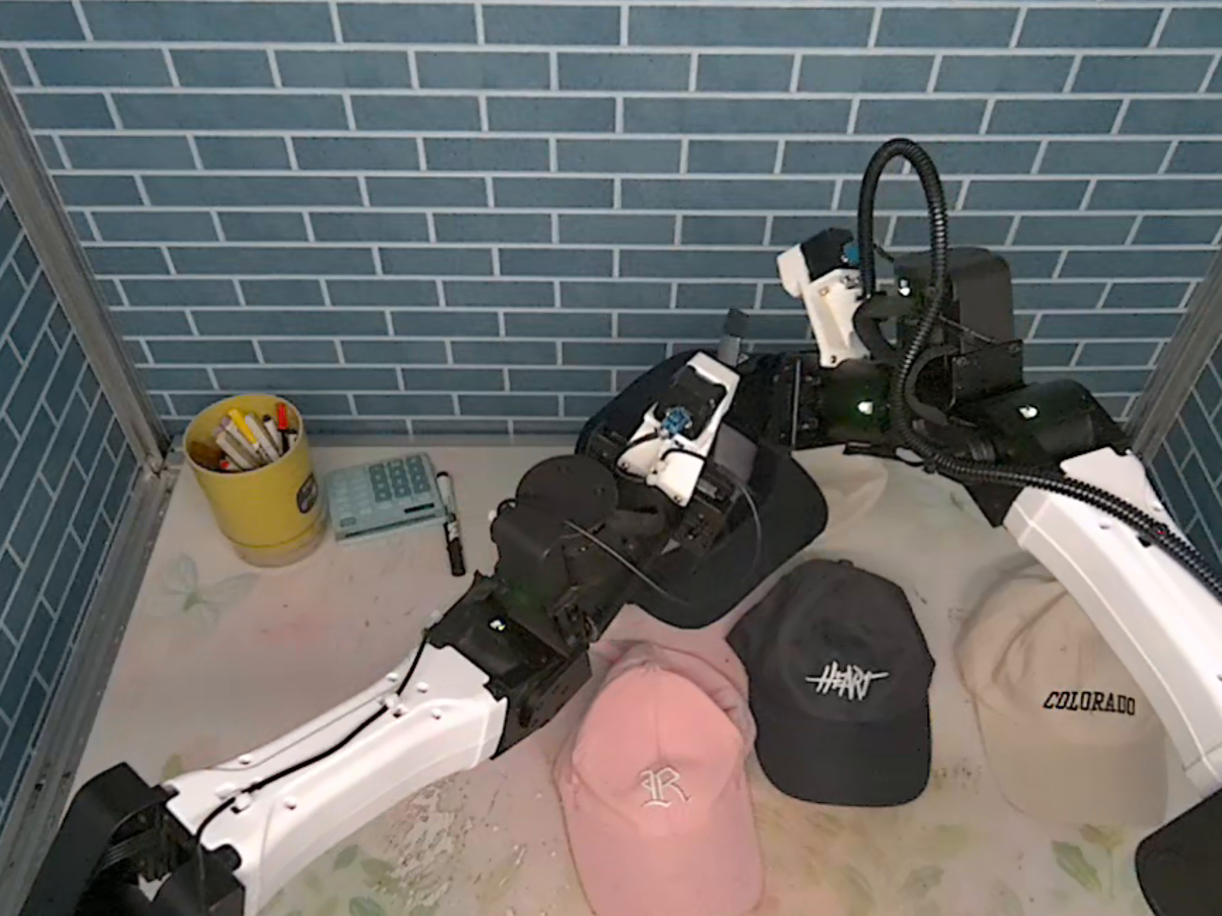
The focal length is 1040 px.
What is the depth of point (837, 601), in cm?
98.0
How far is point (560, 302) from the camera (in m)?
1.122
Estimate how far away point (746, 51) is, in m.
0.913
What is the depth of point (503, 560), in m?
0.587
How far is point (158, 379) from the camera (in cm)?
120.1
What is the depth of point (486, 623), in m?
0.618
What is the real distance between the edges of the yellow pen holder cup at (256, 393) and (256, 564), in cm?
18.0
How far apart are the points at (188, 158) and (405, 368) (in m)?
0.315
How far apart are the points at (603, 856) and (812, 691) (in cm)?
24.6
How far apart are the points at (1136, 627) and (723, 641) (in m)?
0.550
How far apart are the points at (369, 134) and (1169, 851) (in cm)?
86.2
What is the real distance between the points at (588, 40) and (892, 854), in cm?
76.1
